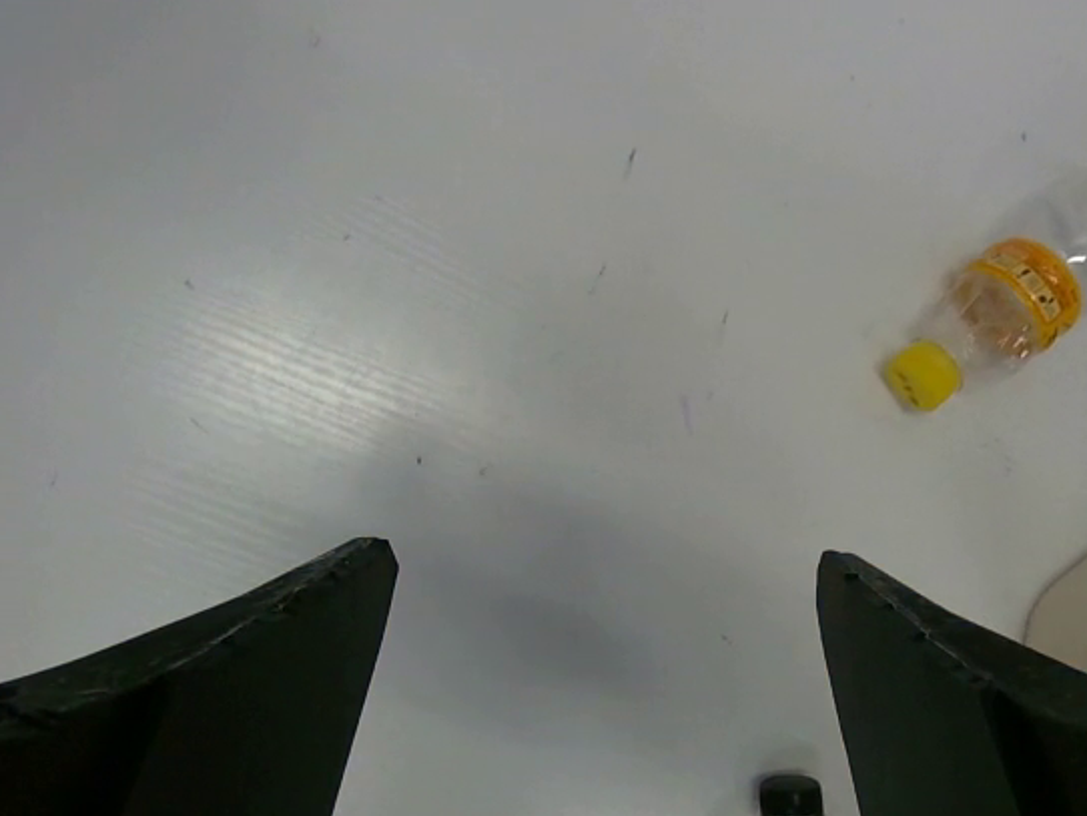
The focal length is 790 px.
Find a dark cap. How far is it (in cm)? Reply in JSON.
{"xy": [789, 796], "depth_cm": 36.7}
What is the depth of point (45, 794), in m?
0.06
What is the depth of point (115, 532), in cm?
31.0
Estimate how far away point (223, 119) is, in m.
0.32
